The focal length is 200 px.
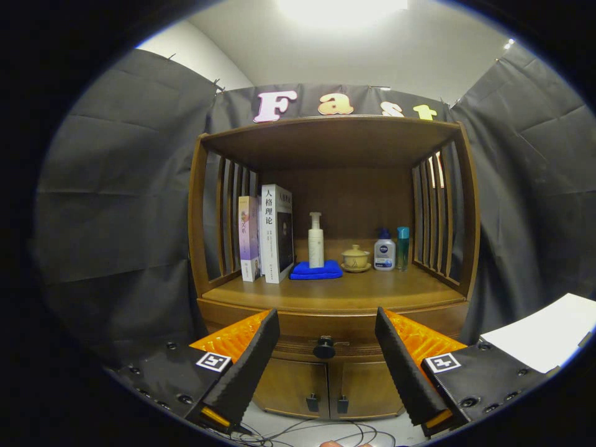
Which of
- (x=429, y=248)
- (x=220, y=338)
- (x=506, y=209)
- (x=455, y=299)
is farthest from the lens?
(x=506, y=209)

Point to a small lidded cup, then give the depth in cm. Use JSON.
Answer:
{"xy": [356, 257], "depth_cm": 51.5}

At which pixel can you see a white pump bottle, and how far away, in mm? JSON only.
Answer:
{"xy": [316, 241], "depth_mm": 558}

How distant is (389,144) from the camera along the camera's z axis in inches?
16.26

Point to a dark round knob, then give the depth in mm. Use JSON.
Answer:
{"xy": [324, 348], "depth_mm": 257}

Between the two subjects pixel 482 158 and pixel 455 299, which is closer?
pixel 455 299

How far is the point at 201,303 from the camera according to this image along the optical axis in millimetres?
359

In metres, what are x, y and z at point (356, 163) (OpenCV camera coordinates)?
(0.173, -0.215, 0.586)

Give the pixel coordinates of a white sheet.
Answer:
(548, 338)

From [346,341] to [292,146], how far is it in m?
0.488

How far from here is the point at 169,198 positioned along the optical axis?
83.3 cm

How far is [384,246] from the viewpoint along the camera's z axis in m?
0.519

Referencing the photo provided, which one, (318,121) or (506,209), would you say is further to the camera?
(506,209)

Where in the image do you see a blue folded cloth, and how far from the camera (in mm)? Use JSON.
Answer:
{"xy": [315, 270], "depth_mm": 498}

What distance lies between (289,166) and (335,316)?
0.516 m

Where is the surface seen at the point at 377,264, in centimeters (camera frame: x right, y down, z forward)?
(22.1, 13.4, 53.2)

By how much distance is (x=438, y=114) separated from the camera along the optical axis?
1056 mm

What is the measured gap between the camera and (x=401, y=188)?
59.8 cm

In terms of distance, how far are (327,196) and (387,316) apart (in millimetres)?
572

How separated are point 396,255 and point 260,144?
48.9 centimetres

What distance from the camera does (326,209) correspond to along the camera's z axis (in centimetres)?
65.6

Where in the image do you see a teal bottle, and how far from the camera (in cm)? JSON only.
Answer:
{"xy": [403, 248], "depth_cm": 49.3}

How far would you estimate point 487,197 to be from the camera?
735mm
